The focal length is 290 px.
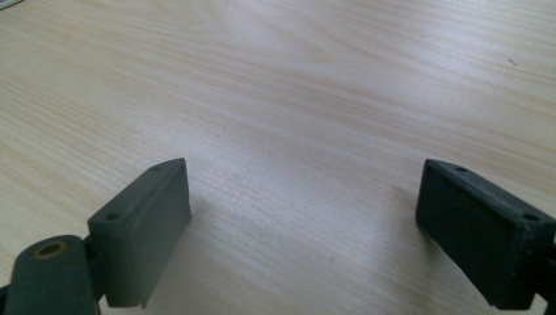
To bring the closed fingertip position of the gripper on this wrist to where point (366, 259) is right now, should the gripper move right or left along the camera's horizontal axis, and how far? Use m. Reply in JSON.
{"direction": "right", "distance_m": 0.021}

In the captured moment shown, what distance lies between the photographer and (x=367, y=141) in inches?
4.67

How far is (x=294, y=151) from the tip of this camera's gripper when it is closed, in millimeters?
10

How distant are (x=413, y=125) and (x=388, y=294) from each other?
69 mm

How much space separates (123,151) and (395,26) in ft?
0.48

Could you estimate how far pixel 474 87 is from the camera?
132 mm

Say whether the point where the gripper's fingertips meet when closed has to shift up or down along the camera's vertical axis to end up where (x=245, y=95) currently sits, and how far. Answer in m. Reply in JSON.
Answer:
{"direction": "up", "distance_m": 0.035}

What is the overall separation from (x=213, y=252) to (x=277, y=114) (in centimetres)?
6.2

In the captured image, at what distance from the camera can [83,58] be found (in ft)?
0.46

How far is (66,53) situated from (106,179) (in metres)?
0.08

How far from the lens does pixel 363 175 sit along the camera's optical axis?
0.11 meters

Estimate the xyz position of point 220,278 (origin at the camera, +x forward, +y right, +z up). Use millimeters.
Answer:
(93, -19, -40)

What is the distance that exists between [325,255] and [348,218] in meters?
0.02

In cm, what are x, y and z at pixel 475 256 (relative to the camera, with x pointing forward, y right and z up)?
(6.7, 4.7, -2.3)

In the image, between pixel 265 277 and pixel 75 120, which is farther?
pixel 75 120

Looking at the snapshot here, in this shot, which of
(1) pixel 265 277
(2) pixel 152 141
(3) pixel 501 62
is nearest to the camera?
(1) pixel 265 277

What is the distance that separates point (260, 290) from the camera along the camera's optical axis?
0.301 ft

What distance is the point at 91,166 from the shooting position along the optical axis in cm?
11.3

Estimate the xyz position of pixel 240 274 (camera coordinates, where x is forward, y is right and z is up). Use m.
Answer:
(0.094, -0.012, -0.039)

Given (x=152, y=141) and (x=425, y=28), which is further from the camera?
(x=425, y=28)

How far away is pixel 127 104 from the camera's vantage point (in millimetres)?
128

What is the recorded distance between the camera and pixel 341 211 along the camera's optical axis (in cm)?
10.4

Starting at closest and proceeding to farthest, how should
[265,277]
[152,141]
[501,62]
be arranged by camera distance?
[265,277] < [152,141] < [501,62]

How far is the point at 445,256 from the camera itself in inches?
3.80

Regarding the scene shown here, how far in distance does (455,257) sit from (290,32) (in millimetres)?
126

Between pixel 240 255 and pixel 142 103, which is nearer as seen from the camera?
pixel 240 255

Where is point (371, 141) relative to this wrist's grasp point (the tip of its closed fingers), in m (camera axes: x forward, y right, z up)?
(0.006, 0.030, 0.013)
